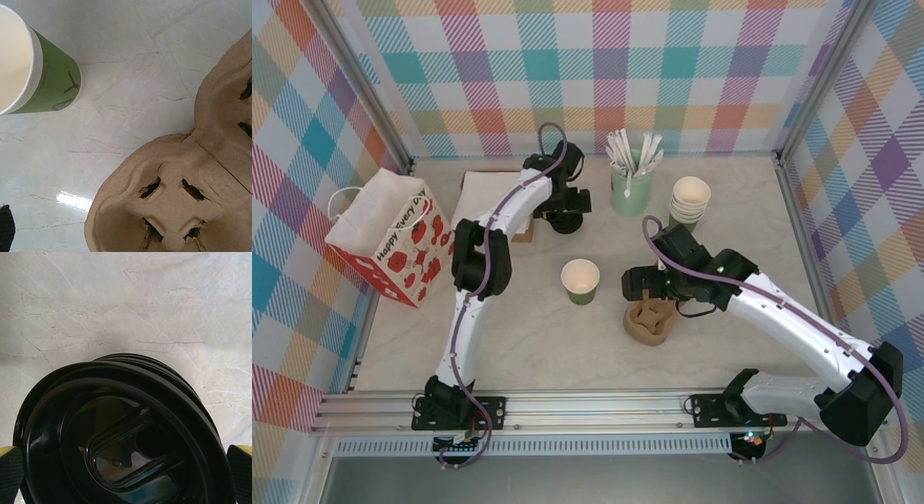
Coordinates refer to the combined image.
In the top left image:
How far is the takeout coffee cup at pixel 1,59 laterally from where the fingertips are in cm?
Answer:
12.3 to the left
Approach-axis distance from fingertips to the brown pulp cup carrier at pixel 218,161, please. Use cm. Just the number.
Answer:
5.7
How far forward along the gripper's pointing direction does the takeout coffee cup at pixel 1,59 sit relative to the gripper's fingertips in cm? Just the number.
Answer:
16.4
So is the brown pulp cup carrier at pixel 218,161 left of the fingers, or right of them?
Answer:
right
